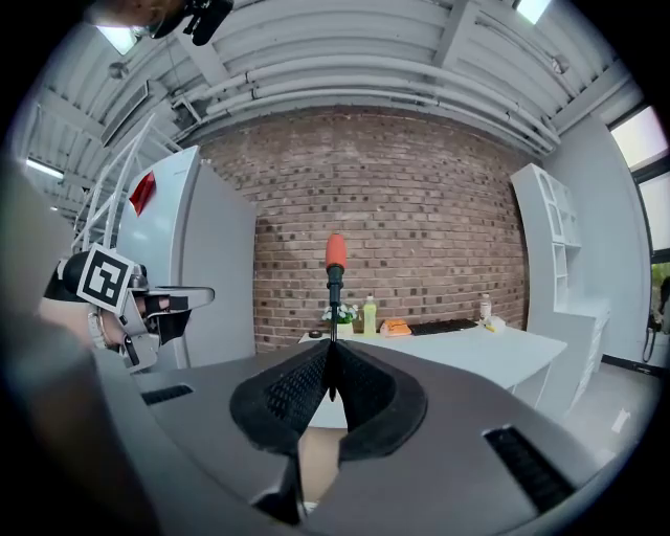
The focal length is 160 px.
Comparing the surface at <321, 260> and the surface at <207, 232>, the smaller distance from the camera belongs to the surface at <207, 232>.
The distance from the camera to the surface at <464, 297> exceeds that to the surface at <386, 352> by 0.772 meters.
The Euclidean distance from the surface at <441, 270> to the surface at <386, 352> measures 1.018 meters.
